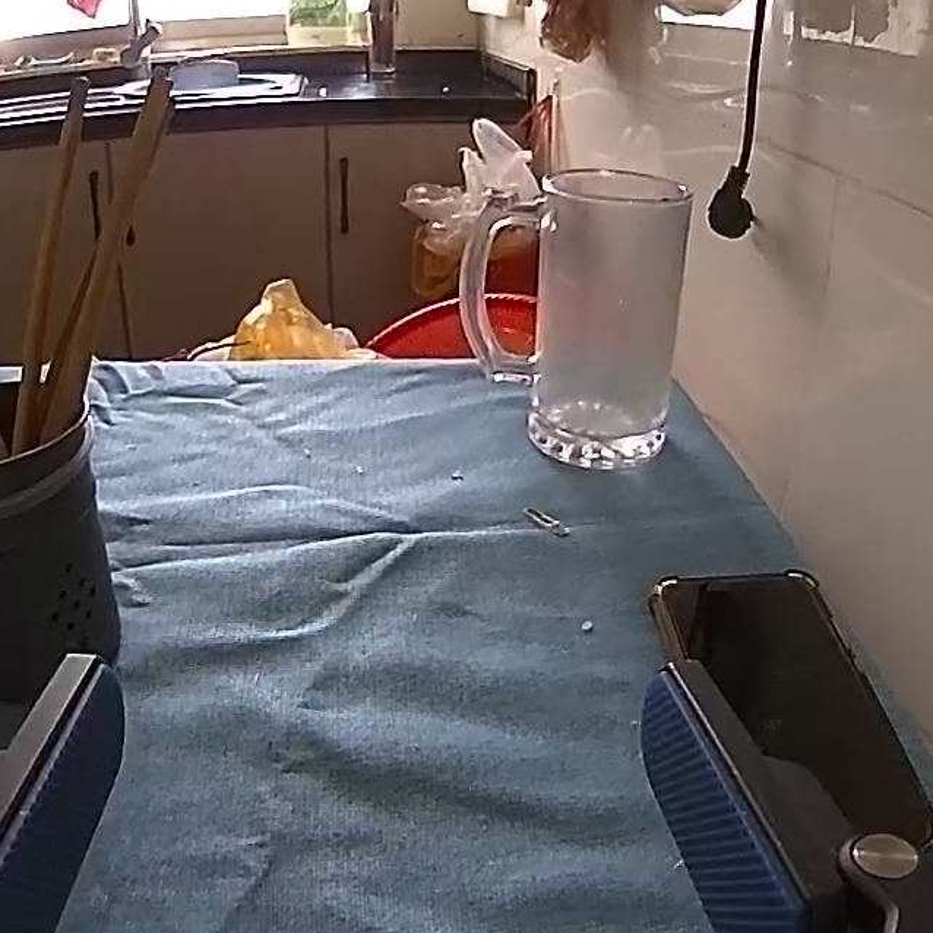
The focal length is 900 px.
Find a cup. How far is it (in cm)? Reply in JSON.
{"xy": [612, 224], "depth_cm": 43.1}
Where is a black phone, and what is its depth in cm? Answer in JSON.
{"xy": [765, 639], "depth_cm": 33.8}
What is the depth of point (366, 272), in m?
1.532
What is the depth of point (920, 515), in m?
0.463
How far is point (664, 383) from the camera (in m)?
0.477
